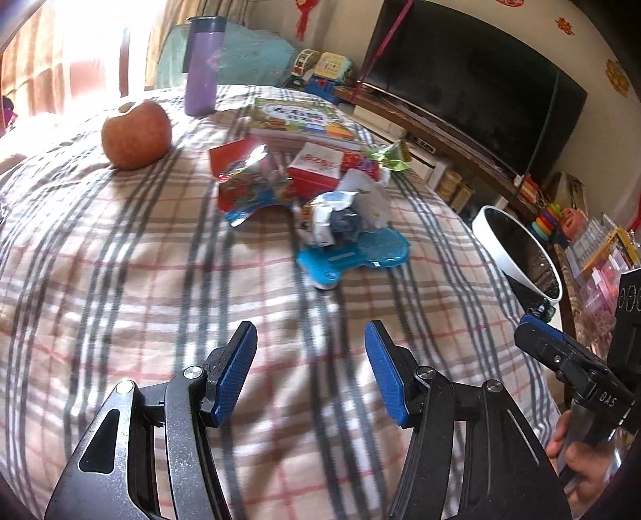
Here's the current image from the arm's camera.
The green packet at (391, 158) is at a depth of 13 inches.
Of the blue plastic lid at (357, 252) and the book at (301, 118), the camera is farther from the book.
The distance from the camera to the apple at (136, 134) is 8 inches.
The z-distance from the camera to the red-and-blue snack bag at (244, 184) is 8 inches.
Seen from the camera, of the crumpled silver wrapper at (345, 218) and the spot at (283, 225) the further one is the spot at (283, 225).
